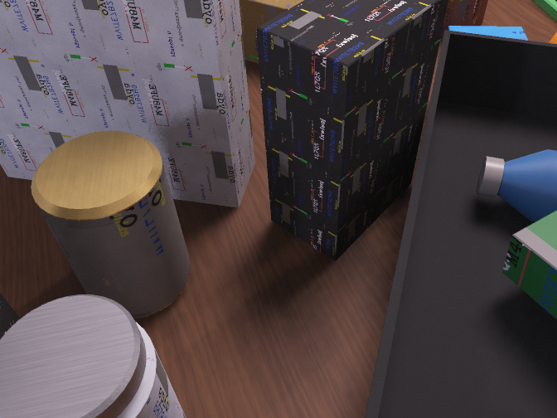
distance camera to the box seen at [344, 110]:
285 millimetres
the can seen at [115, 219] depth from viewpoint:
287 millimetres
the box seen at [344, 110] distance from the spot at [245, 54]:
319 millimetres
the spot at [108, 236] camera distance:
294 millimetres
